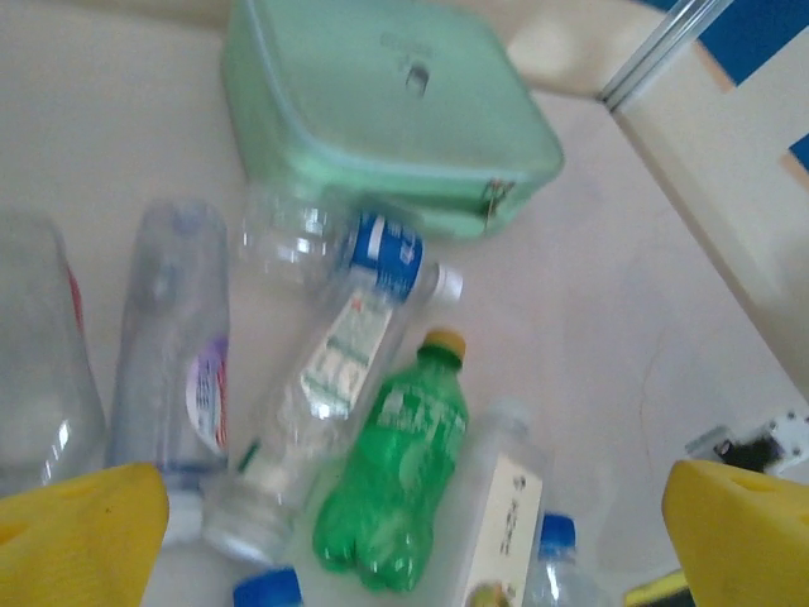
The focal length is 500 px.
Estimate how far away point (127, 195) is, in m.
0.334
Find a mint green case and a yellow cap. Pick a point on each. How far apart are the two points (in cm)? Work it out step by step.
Mint green case: at (381, 103), depth ≈ 36.1 cm
Yellow cap: at (445, 340), depth ≈ 33.3 cm
Difference across the image ≈ 17.6 cm
Depth difference = 36.1 - 33.3 = 2.8 cm
Straight-line distance = √(difference across the image² + depth difference²) = √(17.6² + 2.8²) = 17.8 cm
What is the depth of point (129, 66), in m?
0.392
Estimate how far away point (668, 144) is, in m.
0.752
